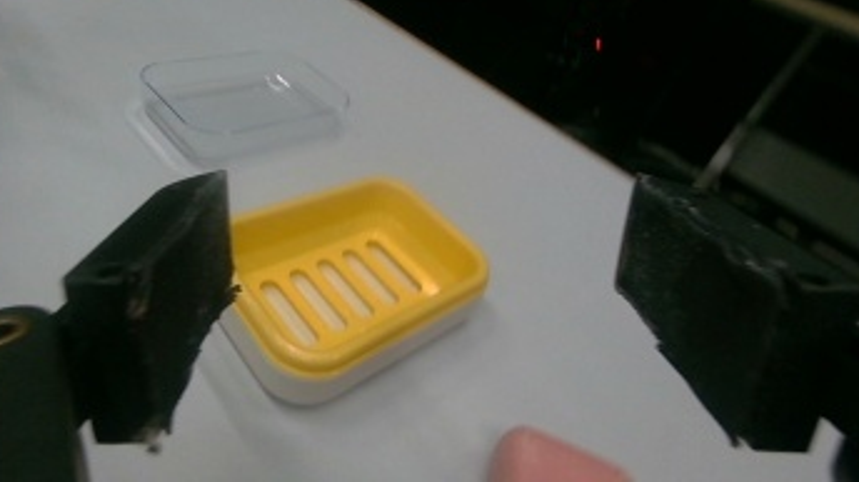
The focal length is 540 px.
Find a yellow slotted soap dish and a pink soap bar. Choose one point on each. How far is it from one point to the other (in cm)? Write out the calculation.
Yellow slotted soap dish: pixel (363, 275), depth ≈ 29.0 cm
Pink soap bar: pixel (535, 458), depth ≈ 20.9 cm
Gap across the image ≈ 8.9 cm
Depth gap = 29.0 - 20.9 = 8.1 cm
Total distance = √(gap across the image² + depth gap²) = √(8.9² + 8.1²) = 12.0 cm
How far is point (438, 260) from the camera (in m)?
0.301
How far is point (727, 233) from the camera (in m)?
0.074
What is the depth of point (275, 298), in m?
0.261
